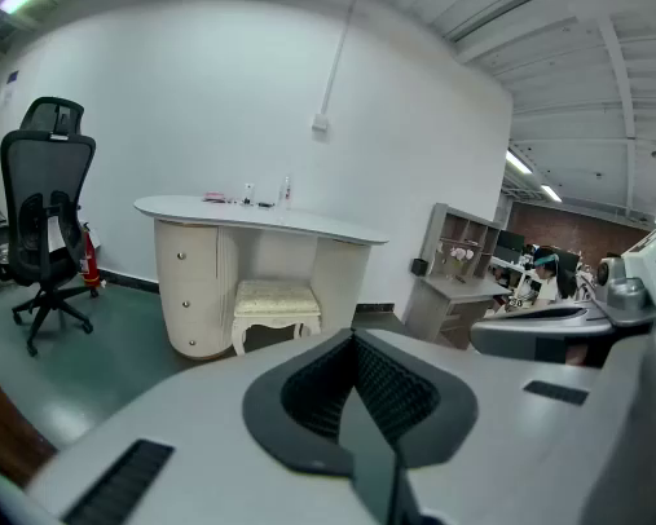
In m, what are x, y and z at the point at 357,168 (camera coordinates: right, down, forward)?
(0.185, -0.602, 1.151)

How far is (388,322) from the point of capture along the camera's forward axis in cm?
154.5

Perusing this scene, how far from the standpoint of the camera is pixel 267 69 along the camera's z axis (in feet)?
2.68

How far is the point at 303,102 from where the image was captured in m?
0.94

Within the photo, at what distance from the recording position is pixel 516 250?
2.53 meters

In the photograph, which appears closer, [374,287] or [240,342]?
[240,342]

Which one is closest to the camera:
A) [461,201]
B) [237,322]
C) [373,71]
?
[237,322]

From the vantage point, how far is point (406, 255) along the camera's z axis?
1465 mm

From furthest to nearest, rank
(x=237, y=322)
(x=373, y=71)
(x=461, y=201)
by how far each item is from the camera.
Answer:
(x=461, y=201), (x=373, y=71), (x=237, y=322)

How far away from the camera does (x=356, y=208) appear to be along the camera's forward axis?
1.24 metres

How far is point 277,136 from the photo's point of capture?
3.245 feet

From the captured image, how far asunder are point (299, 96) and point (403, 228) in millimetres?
1142

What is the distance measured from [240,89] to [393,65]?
1.06m

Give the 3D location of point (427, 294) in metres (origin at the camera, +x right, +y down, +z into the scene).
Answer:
(0.773, 0.265, 1.419)

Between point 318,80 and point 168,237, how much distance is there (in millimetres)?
1177

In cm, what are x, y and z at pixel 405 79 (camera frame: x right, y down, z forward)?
(53.0, -130.1, 96.6)

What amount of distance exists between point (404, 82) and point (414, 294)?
5.530 feet

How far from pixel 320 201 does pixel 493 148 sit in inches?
70.41

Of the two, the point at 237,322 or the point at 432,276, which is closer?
the point at 237,322

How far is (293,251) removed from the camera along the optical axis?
4.220ft

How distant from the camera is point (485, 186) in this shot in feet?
4.67

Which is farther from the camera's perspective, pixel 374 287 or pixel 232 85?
pixel 374 287

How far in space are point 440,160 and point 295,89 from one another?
3.835 ft
